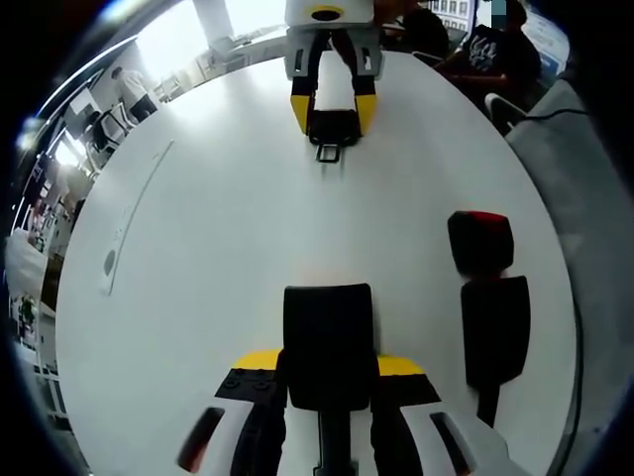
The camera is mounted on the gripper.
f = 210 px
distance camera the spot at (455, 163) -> 0.175 m
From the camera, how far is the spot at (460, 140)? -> 0.190 m
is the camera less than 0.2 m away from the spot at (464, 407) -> yes
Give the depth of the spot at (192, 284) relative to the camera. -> 0.152 m
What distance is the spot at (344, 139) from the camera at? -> 0.186 m
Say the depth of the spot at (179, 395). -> 0.114 m
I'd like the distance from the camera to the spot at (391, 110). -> 0.218 m
